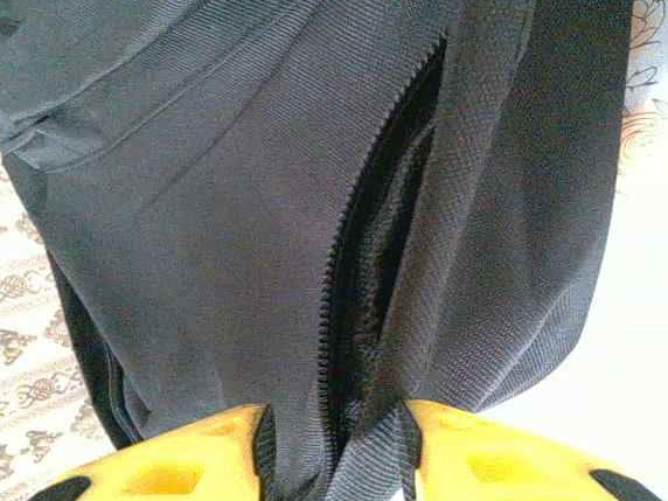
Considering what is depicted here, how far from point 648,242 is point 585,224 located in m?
0.043

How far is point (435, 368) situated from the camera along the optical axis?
11.0 centimetres

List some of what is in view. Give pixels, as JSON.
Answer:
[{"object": "zipper", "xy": [327, 303]}]

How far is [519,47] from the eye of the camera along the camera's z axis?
85 mm

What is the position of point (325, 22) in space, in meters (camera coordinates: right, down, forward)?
(-0.002, -0.064, 0.127)

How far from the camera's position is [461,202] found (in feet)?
0.292

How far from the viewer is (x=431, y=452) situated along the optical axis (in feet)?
0.227

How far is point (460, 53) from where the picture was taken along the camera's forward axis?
83mm

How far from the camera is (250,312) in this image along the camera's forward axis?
166 millimetres

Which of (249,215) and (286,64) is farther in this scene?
(249,215)

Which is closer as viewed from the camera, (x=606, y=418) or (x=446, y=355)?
(x=446, y=355)

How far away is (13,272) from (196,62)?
0.522m

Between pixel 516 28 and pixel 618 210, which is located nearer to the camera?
pixel 516 28

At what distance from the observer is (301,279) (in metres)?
0.149

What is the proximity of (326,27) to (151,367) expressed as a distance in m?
0.167

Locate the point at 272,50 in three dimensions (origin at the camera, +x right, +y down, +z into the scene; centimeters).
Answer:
(-1.9, -6.1, 13.9)

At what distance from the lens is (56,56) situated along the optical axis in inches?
7.61
